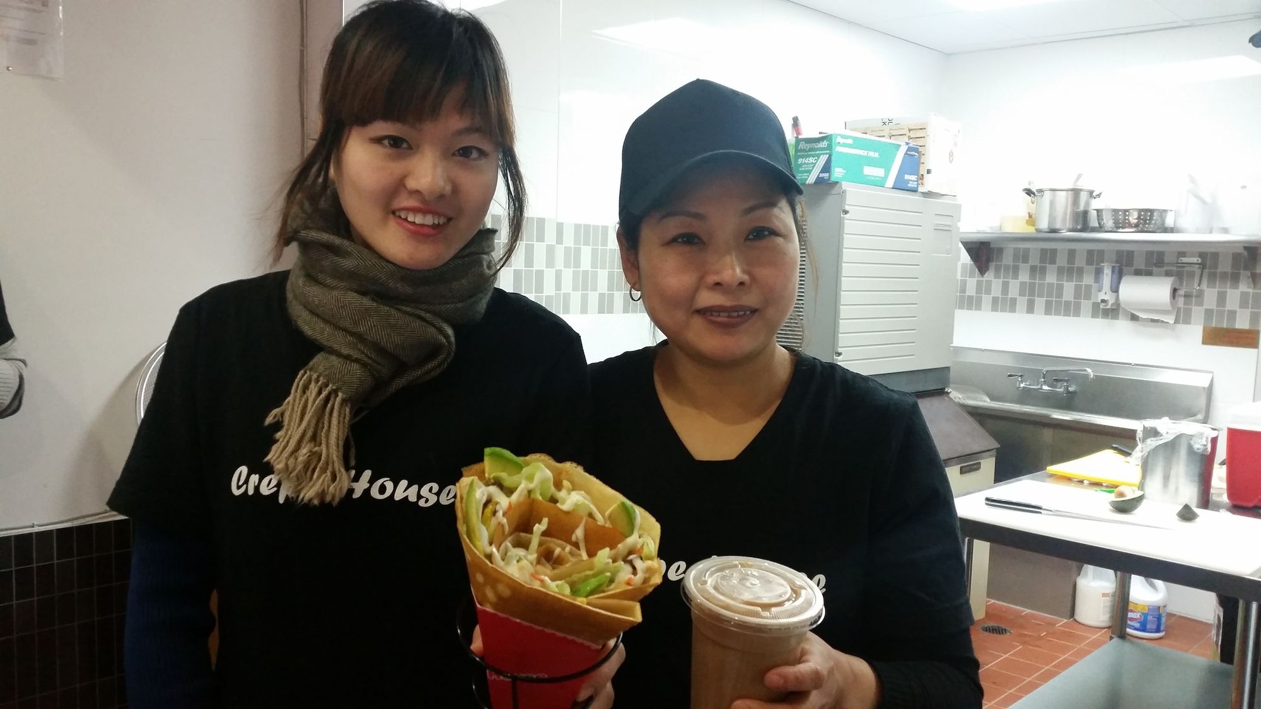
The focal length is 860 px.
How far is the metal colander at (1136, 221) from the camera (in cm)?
414.8
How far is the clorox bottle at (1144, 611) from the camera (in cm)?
410.9
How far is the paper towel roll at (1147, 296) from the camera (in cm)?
435.9
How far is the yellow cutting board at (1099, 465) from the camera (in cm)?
264.6
